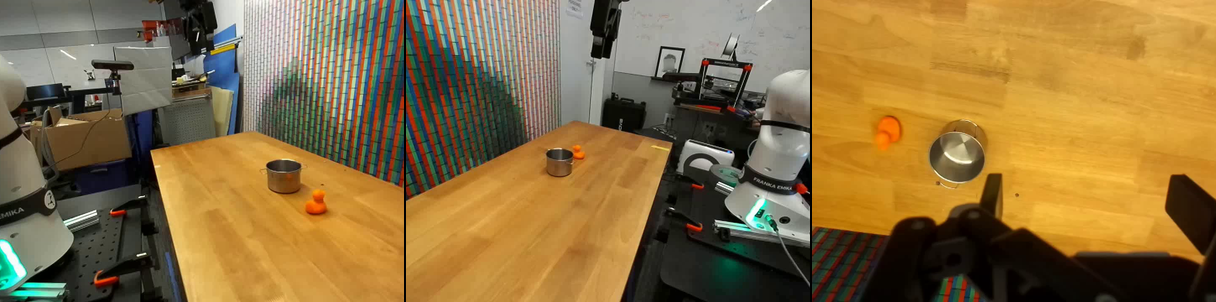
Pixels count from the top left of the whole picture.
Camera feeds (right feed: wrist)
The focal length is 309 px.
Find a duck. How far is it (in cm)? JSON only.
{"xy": [889, 129], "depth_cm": 53.2}
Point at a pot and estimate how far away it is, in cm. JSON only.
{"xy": [958, 157], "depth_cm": 58.5}
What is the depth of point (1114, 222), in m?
0.661
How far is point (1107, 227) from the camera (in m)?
0.668
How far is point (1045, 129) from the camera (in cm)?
56.6
